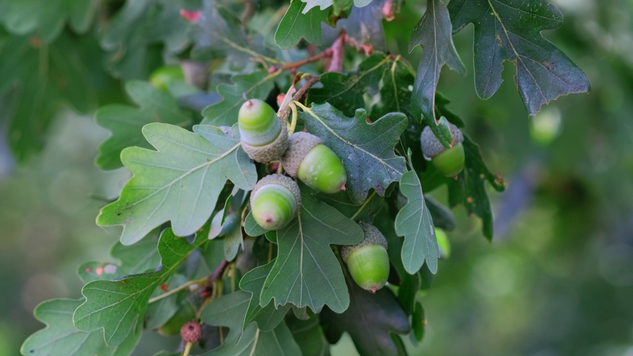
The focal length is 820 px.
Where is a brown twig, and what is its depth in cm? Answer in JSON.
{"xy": [299, 95], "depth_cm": 31.9}
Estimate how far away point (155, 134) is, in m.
0.300
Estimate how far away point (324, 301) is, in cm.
29.7
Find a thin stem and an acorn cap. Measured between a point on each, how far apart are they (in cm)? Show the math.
Thin stem: at (177, 289), depth ≈ 34.4 cm
Acorn cap: at (280, 182), depth ≈ 28.4 cm
Offset across the image ≈ 6.5 cm
Depth offset = 34.4 - 28.4 = 6.0 cm
Distance = √(offset across the image² + depth offset²) = √(6.5² + 6.0²) = 8.8 cm
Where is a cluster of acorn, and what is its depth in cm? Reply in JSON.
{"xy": [311, 173], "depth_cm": 28.3}
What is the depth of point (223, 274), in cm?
34.2
